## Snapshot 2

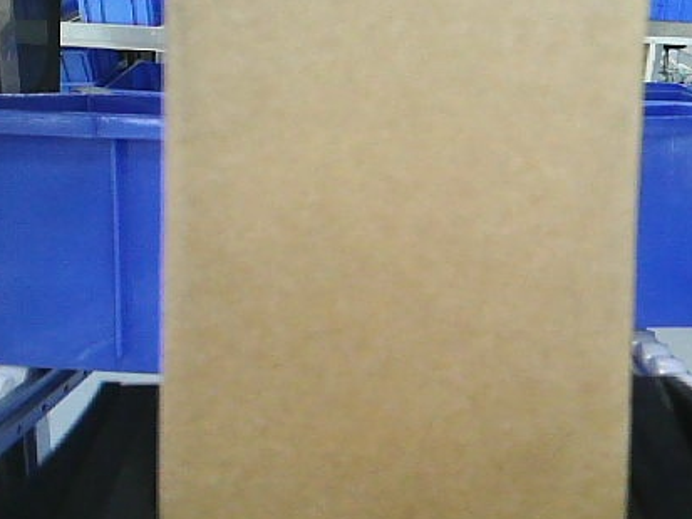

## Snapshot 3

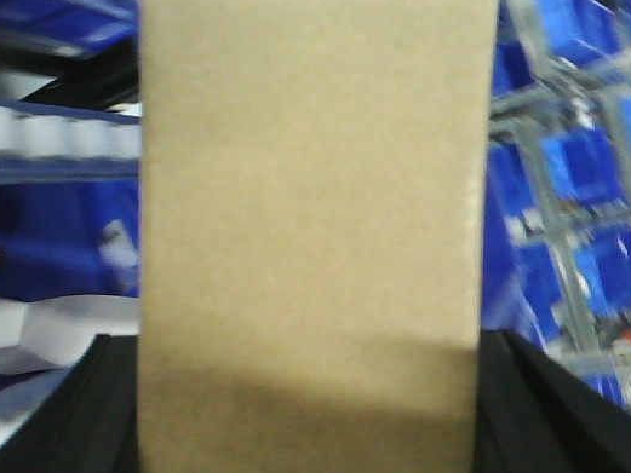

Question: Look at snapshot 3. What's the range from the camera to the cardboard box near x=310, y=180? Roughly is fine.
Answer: roughly 10 cm

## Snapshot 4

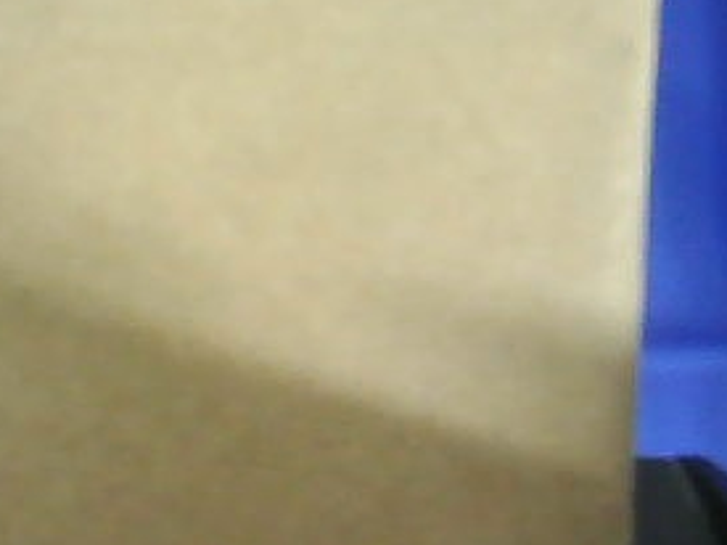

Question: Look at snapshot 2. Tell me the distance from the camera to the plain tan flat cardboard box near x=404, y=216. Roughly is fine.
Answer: roughly 8 cm

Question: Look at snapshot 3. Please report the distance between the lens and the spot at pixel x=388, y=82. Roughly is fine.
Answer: roughly 9 cm

